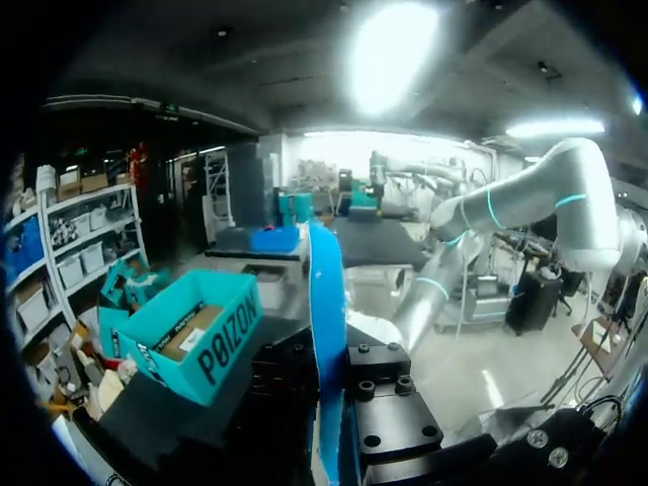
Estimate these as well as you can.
1. Who's closer to the camera, the surface at [387, 135] or the surface at [240, 175]?
The surface at [240, 175]
2. Say how much deeper the surface at [305, 209] sits than the surface at [157, 280].
0.74 m
3. Straight-line distance, the surface at [305, 209] to the surface at [191, 192]?
3.48 m
4. How far would I have to move to get from the surface at [232, 185] to the surface at [240, 175] in a straight line?
0.12 m
5. Depth-wise, which is further back, the surface at [232, 185] or the surface at [191, 192]?
The surface at [191, 192]
6. Looking at this photo, what's the depth of the surface at [219, 190]?
4.09 m
7. How far are the surface at [219, 190] and the surface at [387, 135] from each other?
4.04 m
